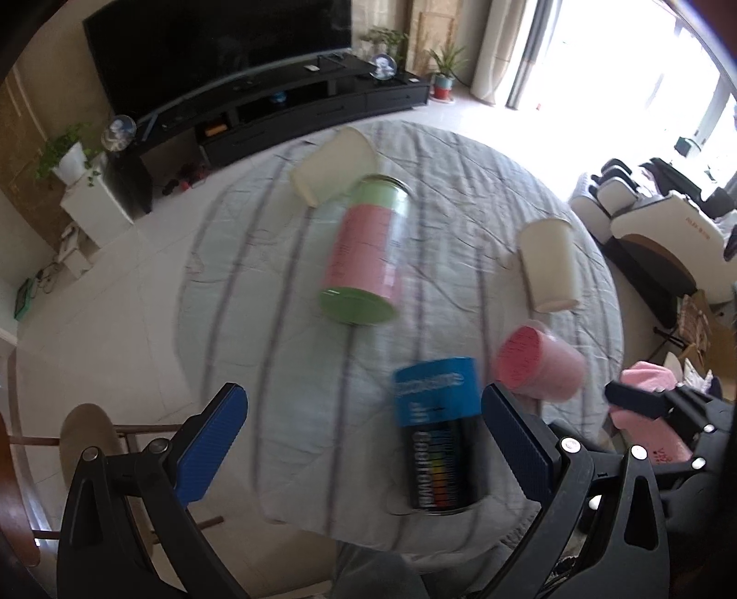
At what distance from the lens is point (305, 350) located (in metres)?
0.245

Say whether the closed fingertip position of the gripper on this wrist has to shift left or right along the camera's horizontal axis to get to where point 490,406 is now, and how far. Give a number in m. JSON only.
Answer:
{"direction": "right", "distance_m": 0.052}

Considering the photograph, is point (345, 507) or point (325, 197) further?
point (325, 197)

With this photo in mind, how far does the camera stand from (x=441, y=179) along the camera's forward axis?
0.347m

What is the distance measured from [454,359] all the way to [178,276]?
4.171 feet

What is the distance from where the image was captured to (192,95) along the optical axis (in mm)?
1033

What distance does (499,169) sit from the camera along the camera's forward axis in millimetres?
369

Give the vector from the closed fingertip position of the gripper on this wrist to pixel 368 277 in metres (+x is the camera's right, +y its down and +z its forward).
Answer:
(0.005, -0.054, 0.079)

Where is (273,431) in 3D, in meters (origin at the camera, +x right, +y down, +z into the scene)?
(-0.074, 0.107, 0.214)

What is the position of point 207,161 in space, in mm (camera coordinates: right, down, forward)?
(-848, -778, 1250)

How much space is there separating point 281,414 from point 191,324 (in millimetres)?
132

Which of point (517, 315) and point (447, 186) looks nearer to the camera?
point (517, 315)

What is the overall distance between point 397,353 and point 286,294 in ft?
0.391

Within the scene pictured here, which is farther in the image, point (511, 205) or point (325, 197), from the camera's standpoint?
point (511, 205)

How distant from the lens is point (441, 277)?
284mm

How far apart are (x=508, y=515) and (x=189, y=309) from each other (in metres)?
0.379

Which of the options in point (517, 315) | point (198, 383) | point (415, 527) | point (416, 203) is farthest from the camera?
point (416, 203)

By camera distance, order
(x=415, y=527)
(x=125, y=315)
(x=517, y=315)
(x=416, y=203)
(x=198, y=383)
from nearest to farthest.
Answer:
1. (x=415, y=527)
2. (x=198, y=383)
3. (x=517, y=315)
4. (x=416, y=203)
5. (x=125, y=315)

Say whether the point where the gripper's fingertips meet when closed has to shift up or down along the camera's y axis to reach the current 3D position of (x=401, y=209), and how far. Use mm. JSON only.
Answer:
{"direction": "up", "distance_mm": 121}

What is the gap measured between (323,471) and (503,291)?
24.9cm

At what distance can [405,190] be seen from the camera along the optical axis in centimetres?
26.3

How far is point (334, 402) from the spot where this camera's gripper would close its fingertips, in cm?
11.0

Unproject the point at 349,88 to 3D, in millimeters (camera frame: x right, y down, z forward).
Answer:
(-75, -1322, 1385)

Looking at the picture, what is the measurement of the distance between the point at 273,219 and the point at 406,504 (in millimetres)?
321

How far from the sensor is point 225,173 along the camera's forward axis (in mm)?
1354

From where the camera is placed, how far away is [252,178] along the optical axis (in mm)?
340

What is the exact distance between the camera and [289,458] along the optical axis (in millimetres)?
204
